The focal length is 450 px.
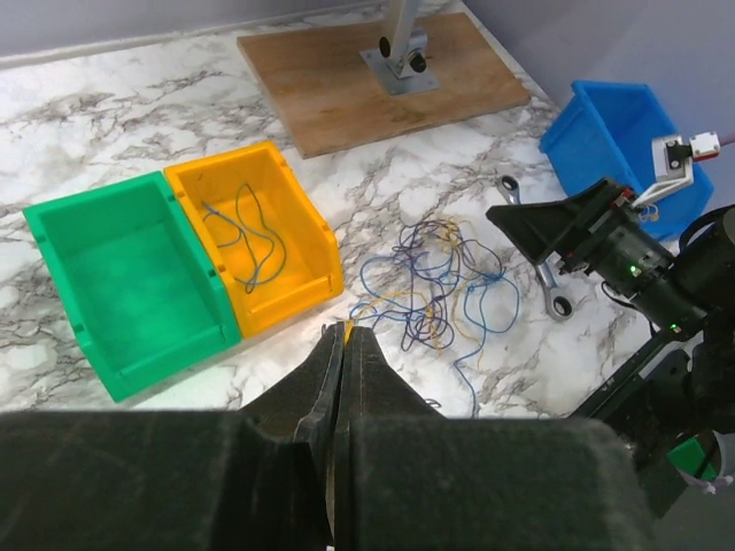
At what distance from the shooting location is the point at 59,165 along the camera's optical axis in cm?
49.5

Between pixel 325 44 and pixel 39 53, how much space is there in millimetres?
375

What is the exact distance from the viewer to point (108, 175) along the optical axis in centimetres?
50.6

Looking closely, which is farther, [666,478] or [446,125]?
[446,125]

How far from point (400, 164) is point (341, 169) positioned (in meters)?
0.09

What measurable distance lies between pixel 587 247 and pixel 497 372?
0.19 meters

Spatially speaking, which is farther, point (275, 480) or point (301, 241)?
point (301, 241)

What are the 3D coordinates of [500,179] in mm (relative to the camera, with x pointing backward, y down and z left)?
(-670, -151, -193)

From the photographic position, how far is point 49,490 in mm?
30

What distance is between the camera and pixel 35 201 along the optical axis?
471 millimetres

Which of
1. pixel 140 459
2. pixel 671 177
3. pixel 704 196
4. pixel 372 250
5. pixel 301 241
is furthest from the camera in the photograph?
pixel 704 196

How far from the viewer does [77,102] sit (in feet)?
1.76

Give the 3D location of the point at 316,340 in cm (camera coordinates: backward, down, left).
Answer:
(-49.1, 6.5, 5.9)

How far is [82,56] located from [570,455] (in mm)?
722

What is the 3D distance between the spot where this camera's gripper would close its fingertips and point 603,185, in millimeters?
326

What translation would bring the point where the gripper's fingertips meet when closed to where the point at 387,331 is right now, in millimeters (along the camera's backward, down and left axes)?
(-370, 39, -26)

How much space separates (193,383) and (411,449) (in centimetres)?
45.0

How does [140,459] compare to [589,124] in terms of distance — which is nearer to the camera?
[140,459]

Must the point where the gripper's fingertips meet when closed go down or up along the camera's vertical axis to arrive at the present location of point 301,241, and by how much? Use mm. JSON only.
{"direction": "up", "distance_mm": 63}

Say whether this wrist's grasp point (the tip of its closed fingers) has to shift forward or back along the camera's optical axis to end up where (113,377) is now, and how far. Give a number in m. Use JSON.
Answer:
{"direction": "forward", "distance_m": 0.225}

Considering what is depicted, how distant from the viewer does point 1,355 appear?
1.317ft

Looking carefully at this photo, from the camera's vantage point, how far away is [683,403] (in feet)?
1.69

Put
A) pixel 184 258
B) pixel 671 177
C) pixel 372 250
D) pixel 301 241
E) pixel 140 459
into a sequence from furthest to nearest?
pixel 372 250, pixel 301 241, pixel 184 258, pixel 671 177, pixel 140 459

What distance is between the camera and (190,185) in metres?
0.47

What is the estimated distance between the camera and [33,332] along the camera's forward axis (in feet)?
1.37

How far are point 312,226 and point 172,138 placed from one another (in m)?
0.23

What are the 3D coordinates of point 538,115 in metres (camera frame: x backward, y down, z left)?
(-0.776, -0.288, -0.291)
